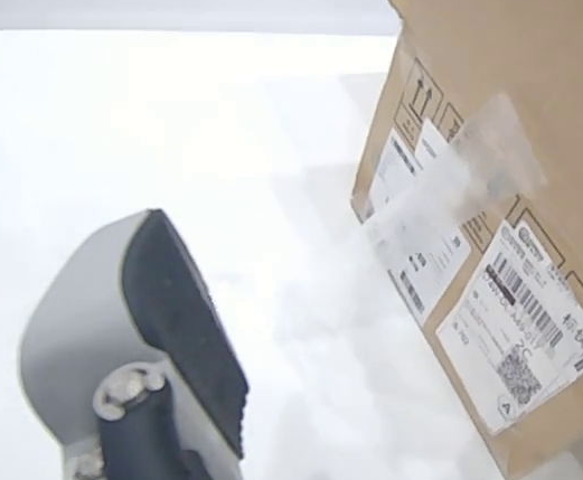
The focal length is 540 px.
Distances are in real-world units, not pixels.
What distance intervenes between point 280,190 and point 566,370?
25.8 cm

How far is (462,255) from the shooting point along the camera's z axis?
290 millimetres

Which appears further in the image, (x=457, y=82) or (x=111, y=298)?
(x=457, y=82)

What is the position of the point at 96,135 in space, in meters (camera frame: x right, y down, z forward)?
(-0.139, -0.076, 0.435)

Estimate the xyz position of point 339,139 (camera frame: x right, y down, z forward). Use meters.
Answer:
(0.041, -0.088, 0.470)

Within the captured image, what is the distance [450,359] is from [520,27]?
0.210 metres

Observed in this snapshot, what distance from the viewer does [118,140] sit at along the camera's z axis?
1.429ft

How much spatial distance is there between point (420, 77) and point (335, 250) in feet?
0.505

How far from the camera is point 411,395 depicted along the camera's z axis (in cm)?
33.7

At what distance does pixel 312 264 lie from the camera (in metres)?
0.390

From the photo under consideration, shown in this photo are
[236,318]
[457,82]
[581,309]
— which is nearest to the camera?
[581,309]

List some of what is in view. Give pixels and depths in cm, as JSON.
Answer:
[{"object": "box", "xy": [522, 317], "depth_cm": 25.4}]

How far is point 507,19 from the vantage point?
0.211 meters

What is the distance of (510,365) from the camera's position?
0.274m

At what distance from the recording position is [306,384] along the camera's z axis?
33.7cm

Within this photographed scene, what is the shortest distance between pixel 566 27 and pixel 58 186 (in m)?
0.340

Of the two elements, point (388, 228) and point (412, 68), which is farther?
point (388, 228)

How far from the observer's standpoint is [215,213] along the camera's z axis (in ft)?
1.333
